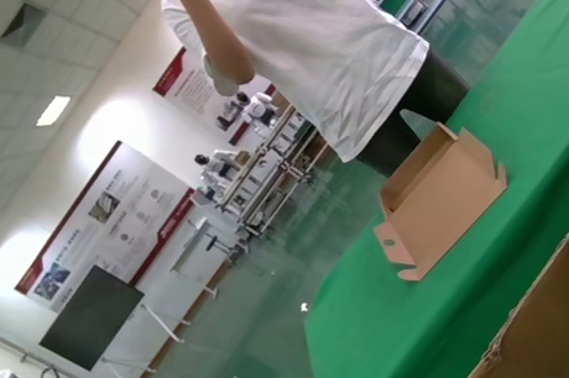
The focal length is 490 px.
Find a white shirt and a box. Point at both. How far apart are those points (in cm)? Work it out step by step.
White shirt: pixel (338, 56), depth: about 124.0 cm
Box: pixel (448, 182), depth: about 102.5 cm
Difference in the image plane: about 40.4 cm
Depth difference = 124.0 - 102.5 = 21.5 cm
Straight-line distance = sqrt(difference in the image plane^2 + depth difference^2) = sqrt(40.4^2 + 21.5^2) = 45.8 cm
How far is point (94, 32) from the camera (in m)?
6.891
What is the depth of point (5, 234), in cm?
817.2
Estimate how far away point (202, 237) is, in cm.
848.0
